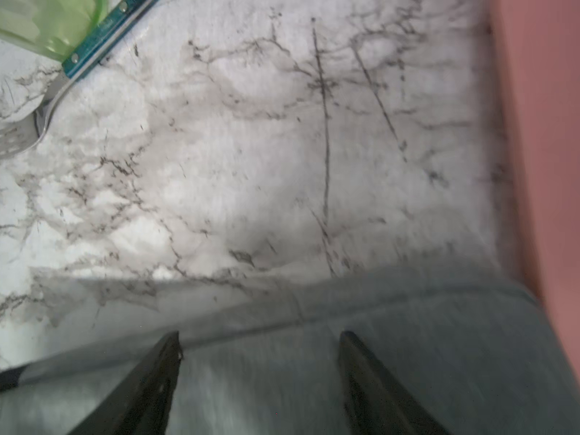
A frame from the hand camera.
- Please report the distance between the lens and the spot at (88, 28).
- 5.2 in
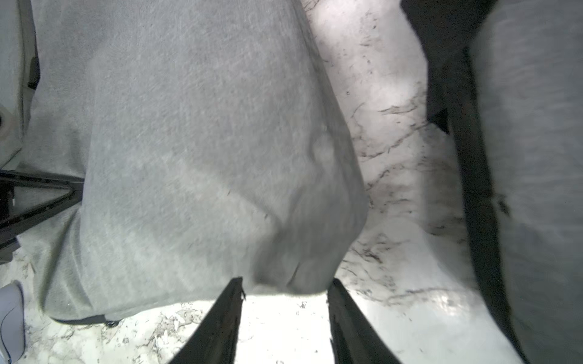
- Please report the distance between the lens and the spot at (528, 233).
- 2.8 in
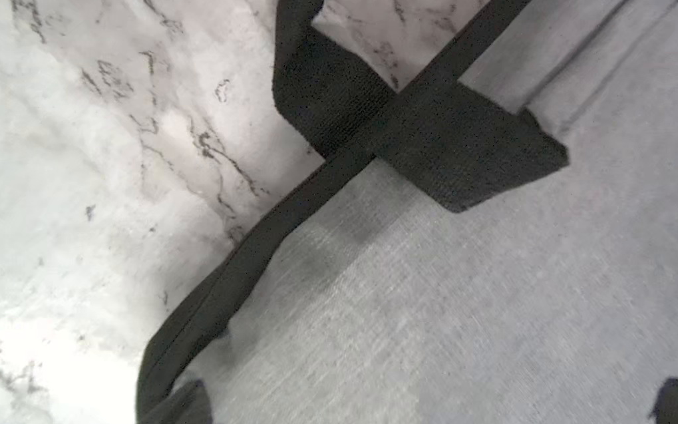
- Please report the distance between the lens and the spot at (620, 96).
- 6.4 in
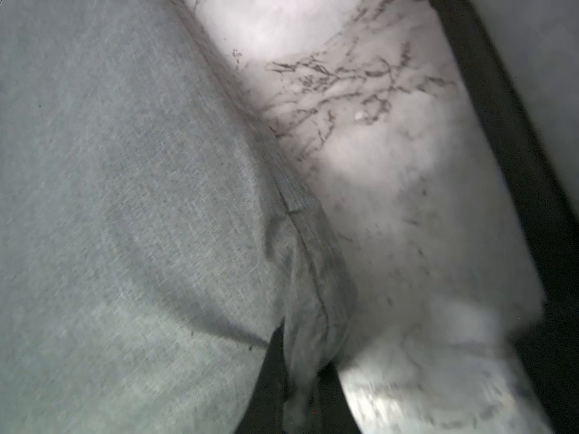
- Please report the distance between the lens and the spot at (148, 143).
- 4.5 in
